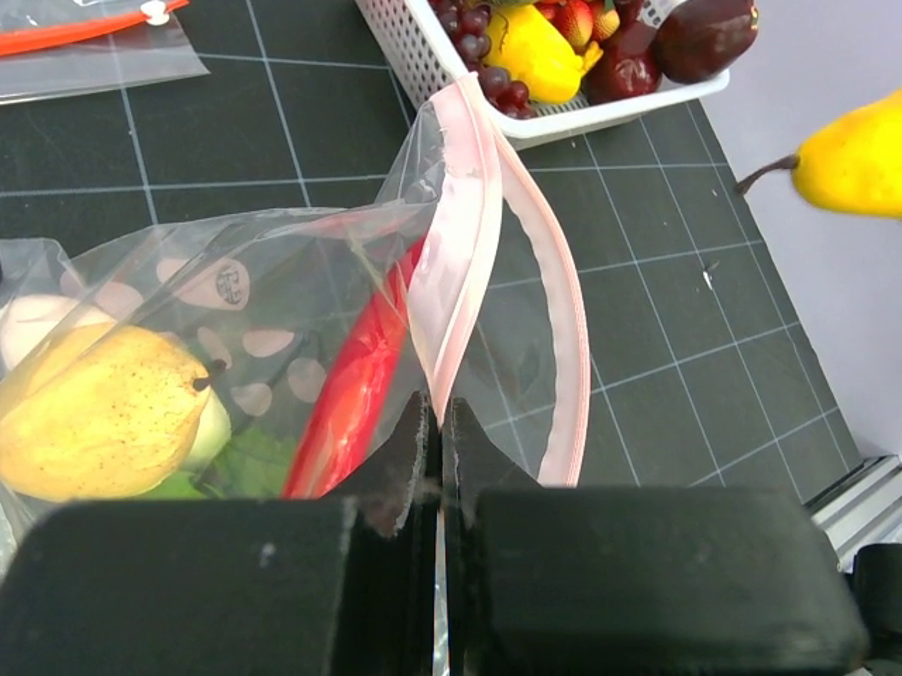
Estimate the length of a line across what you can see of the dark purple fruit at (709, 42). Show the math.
Actual size ≈ 8.6 cm
Opposite edges: (654, 42), (753, 42)
Size in pixels = 753 − 654 = 99 px
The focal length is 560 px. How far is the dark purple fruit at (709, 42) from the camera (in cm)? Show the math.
Distance = focal length × actual size / size in pixels = 560 × 8.6 / 99 = 48.6 cm
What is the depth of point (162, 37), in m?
0.390
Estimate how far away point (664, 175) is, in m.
0.625
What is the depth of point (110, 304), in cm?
31.0
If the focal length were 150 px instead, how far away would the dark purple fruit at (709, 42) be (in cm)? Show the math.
Distance = focal length × actual size / size in pixels = 150 × 8.6 / 99 = 13.0 cm
